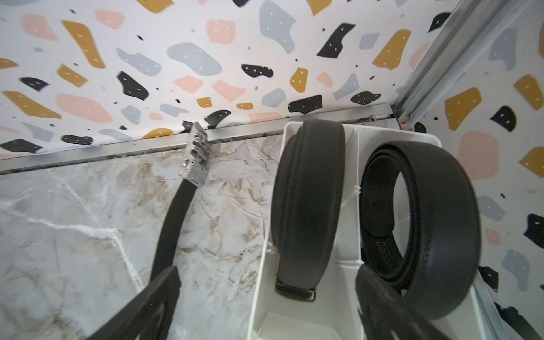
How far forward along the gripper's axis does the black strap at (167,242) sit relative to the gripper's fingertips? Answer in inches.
4.0 in.

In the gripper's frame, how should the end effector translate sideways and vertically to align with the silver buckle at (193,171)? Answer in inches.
Left by 3.9 in; down by 1.1 in.

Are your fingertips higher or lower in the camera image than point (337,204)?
Lower.

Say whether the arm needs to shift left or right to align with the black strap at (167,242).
Left.

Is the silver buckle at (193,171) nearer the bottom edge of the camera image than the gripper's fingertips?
No.

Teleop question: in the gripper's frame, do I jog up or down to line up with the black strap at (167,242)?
Down.

